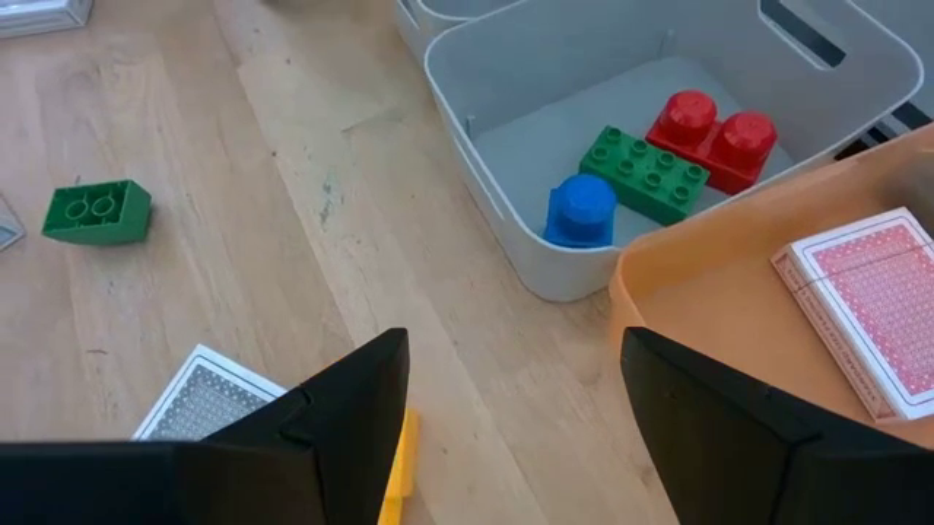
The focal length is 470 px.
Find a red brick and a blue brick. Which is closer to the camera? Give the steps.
Red brick: at (717, 131), depth ~ 26.1 cm
Blue brick: at (585, 212), depth ~ 20.8 cm
Depths: 20.8 < 26.1
Answer: blue brick
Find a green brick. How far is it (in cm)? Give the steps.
Pixel: (647, 172)
Endpoints: (588, 149), (696, 203)
Size in the image = sqrt((696 - 588)**2 + (203 - 149)**2) = 121 px
Physical size ~ 6.4 cm
Distance = focal length * physical size / size in the image = 470 * 6.4 / 121 = 24.9 cm
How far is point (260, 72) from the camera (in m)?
0.344
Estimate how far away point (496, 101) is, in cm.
28.4
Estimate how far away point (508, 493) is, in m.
0.217
